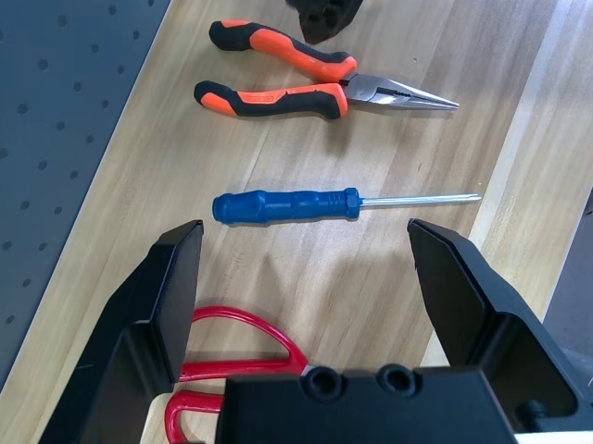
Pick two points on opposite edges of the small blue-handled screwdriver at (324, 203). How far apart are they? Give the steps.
Actual size ≈ 15.9 cm
Edges: (212, 209), (480, 196)
Apparent size = sqrt((480 - 212)^2 + (209 - 196)^2) = 268 px
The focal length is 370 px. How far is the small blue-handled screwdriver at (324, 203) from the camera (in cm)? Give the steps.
Depth = focal length * actual size / apparent size = 370 * 15.9 / 268 = 22.0 cm
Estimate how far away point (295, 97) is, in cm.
21.9
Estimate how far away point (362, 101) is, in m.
0.22
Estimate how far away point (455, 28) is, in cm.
21.8
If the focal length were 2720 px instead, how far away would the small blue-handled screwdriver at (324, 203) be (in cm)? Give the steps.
Depth = focal length * actual size / apparent size = 2720 * 15.9 / 268 = 161.4 cm
